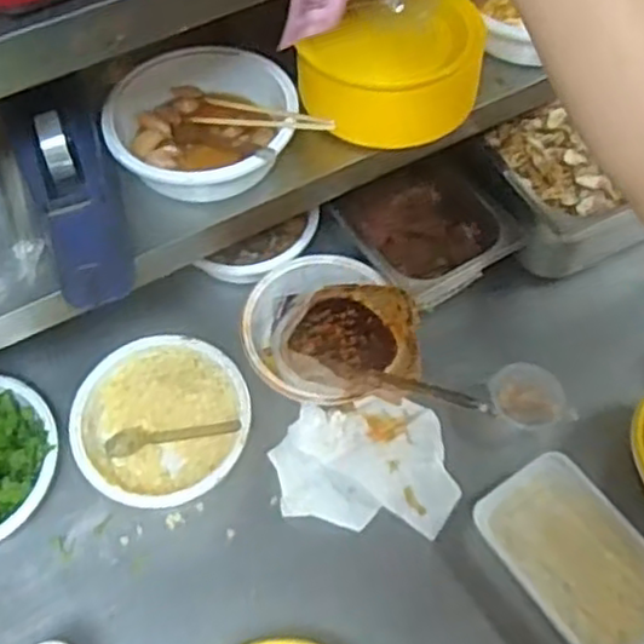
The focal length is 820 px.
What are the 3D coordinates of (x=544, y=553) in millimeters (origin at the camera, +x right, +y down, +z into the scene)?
(195, 199, 780)

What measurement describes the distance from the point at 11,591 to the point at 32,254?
0.333 metres

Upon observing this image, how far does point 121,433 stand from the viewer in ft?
2.753

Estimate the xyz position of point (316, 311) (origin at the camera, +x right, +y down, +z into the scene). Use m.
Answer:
(-0.007, -0.014, 0.863)

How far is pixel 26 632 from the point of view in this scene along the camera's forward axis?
2.550 ft

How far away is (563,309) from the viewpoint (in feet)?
3.116

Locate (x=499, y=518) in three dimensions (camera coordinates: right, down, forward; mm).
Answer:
(160, 173, 795)

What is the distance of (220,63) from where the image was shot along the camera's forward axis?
2.608 ft

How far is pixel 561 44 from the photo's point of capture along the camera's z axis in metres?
0.362

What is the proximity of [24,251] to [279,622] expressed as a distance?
1.312 feet

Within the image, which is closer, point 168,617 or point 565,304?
point 168,617

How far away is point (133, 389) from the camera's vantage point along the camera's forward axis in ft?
2.747

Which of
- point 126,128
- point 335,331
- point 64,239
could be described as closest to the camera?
point 64,239

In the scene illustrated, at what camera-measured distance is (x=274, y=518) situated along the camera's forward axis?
32.26 inches

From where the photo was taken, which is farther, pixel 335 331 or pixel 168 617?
pixel 335 331

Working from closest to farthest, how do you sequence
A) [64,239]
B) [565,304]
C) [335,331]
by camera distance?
[64,239], [335,331], [565,304]

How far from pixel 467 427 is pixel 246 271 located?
0.291 metres

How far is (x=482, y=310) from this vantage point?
0.973 m

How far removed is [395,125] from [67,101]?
1.012 feet

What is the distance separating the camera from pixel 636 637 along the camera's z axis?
0.736m

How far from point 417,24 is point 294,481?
1.434ft

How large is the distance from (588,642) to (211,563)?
1.084 feet
